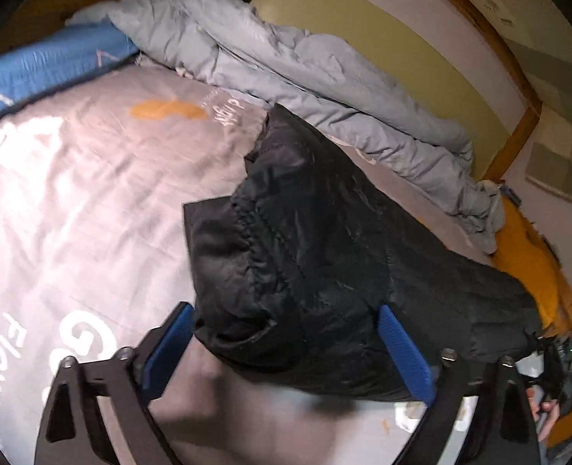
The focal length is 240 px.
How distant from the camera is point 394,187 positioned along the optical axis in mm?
540

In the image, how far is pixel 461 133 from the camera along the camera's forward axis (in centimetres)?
70.9

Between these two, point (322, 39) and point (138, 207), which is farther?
point (322, 39)

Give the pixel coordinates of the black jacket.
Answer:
(326, 255)

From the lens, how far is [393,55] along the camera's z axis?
696 millimetres

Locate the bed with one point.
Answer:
(76, 194)

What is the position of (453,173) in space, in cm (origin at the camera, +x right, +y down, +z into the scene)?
(55.7, -20.0, 62.9)

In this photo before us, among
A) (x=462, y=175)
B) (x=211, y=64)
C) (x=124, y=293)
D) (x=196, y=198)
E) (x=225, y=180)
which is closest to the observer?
(x=124, y=293)

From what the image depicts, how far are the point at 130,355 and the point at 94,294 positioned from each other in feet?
0.271

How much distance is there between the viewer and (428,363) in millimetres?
61

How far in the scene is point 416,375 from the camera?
65mm

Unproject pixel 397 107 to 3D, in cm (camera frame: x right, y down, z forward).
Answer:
(31.3, -35.4, 54.6)

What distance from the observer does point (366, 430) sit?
0.418ft

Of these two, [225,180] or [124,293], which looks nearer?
[124,293]

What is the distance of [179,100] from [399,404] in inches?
22.20

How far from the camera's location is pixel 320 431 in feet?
0.386

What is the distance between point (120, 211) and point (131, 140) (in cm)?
13.2

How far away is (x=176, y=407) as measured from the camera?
0.094 meters

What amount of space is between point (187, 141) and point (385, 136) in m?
0.506
